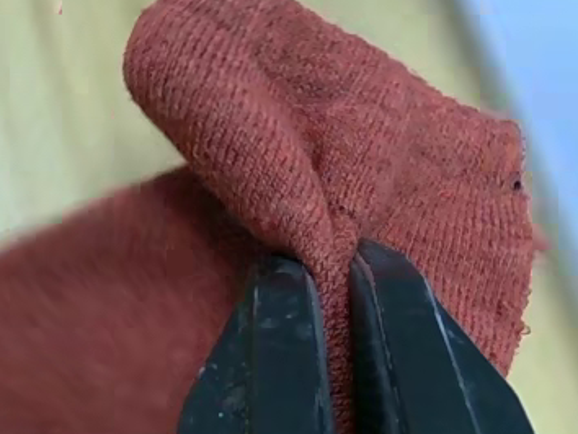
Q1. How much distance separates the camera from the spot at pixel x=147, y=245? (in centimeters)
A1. 11.2

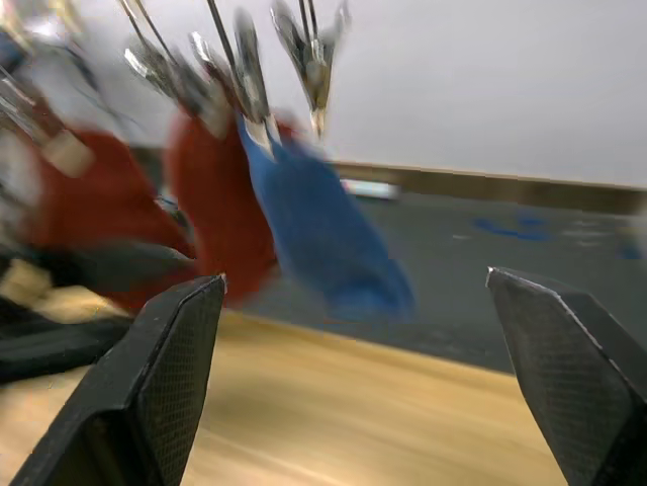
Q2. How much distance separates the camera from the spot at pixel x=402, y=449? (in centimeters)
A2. 25.3

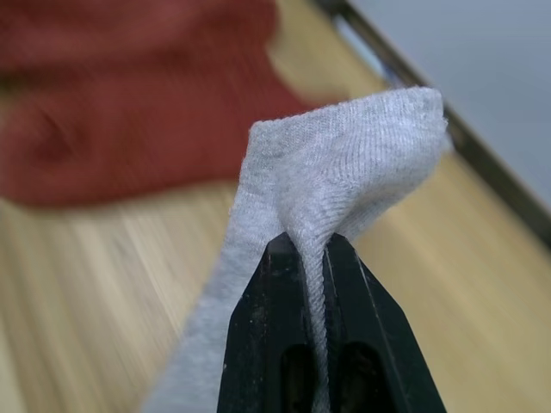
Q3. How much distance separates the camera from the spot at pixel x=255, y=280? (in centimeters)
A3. 7.3

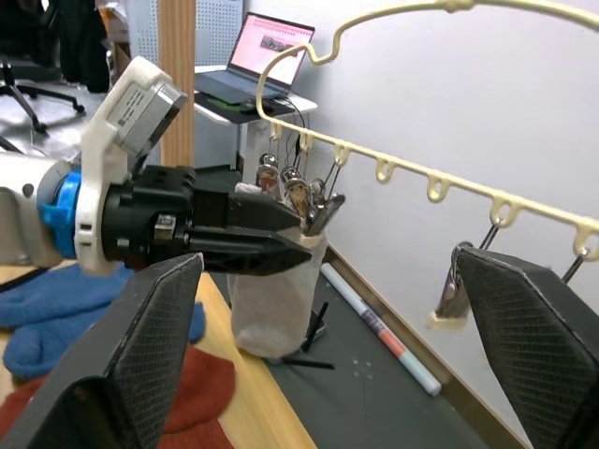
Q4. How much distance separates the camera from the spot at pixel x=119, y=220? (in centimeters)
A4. 18.2

